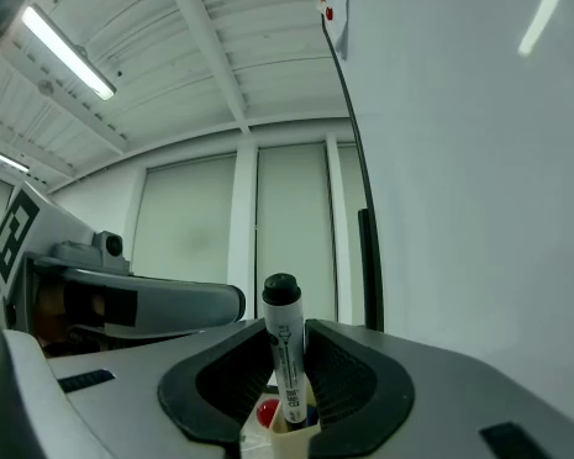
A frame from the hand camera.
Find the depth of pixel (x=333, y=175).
1.8 m

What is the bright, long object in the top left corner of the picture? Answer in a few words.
A ceiling light

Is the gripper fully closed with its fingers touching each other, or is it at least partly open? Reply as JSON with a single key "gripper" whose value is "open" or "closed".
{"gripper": "open"}

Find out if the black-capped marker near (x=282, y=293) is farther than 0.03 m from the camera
Yes

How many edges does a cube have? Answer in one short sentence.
A cube has twelve edges.

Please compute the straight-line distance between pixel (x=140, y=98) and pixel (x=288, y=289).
2.6 m

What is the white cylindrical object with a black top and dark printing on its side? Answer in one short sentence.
It is a marker pen.

